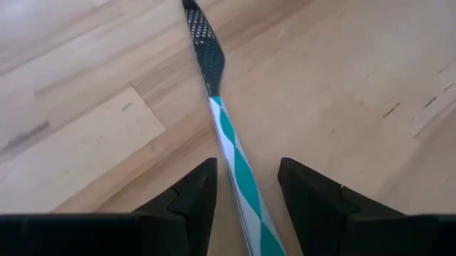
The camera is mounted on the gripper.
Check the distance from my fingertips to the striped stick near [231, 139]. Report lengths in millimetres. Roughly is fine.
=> About 21mm
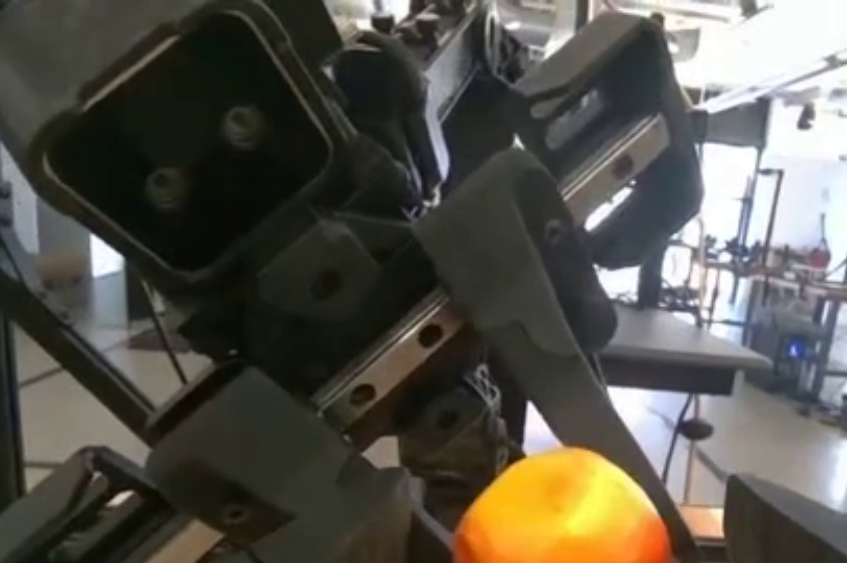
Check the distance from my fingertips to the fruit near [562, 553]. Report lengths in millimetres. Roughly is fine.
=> About 18mm
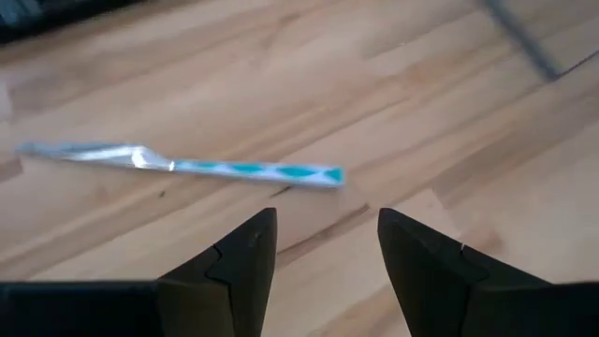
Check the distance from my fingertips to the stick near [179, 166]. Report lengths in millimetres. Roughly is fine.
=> About 143mm
